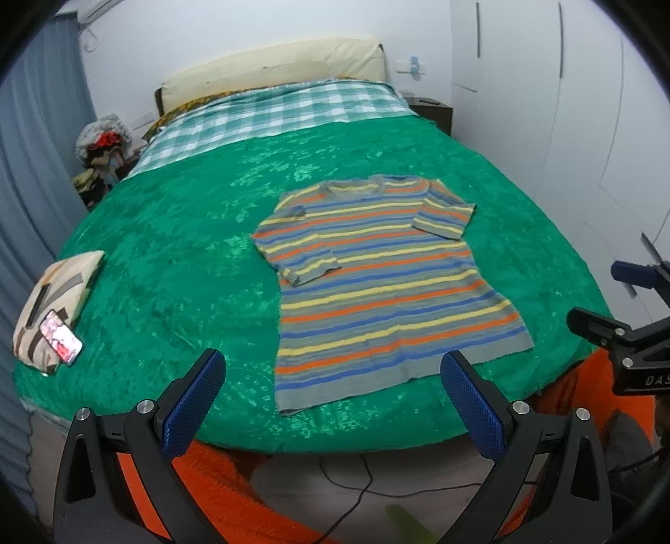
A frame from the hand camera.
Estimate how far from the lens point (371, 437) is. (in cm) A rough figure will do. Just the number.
27
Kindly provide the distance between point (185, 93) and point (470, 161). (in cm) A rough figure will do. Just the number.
184
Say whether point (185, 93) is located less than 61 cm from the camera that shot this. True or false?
false
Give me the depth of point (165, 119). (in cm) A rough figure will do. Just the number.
130
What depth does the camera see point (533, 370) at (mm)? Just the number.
282
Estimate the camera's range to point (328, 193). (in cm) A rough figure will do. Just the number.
59
